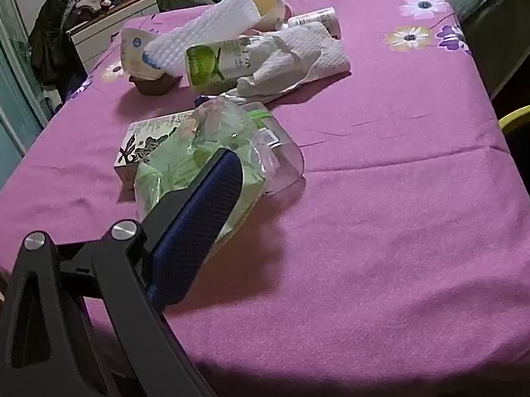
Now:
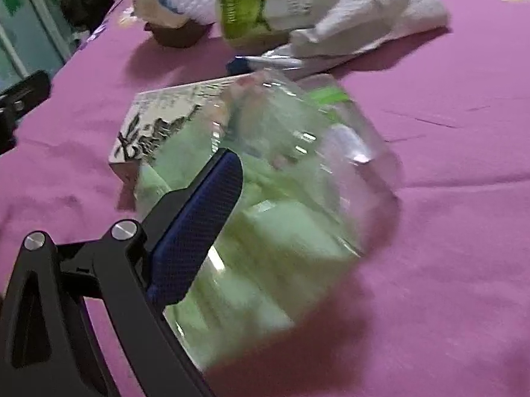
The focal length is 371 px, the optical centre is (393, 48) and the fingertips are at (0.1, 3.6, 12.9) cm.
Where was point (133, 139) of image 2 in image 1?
[131, 150]
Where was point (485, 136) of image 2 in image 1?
[364, 140]
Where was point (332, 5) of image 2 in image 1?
[264, 59]
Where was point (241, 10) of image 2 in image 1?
[202, 65]
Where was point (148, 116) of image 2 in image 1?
[141, 137]
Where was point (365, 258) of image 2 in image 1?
[282, 213]
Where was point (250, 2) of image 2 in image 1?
[209, 59]
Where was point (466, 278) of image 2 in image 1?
[346, 223]
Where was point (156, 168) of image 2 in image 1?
[150, 164]
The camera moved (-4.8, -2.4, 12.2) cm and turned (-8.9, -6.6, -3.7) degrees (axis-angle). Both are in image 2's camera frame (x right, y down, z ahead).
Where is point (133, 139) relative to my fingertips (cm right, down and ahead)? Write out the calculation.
Match in image 1: (131, 150)
Lens distortion: too large to triangulate
Estimated depth: about 20.0 cm
Right of the camera: about -17.7 cm
Down from the camera: about 6.2 cm
From the fingertips = (right, down, depth) - fingertips = (-17.7, 6.2, 20.0) - (0.1, 3.6, 12.9) = (-17.8, 2.6, 7.1) cm
Would closing now pinch that exact spot? no
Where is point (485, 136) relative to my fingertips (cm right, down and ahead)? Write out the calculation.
Match in image 1: (364, 140)
Lens distortion: small
With the camera's turn undone = (364, 140) rotated by (8.9, 6.6, 3.7) degrees = (403, 80)
Parallax in x = 403 - 485 = -82 px
Pixels from centre = 403 - 393 = 10 px
Depth = (focal length * move right - pixels from centre * move ahead) / parallax = (371 * (-4.8) - 10 * 12.2) / (-82) = (-1780.8 - 122) / (-82) = -1902.8 / (-82) = 23.2 cm
Right of the camera: about 6.0 cm
Down from the camera: about 5.8 cm
From the fingertips = (right, down, depth) - fingertips = (6.0, 5.8, 23.2) - (0.1, 3.6, 12.9) = (5.9, 2.2, 10.3) cm
Would closing now pinch that exact spot? no
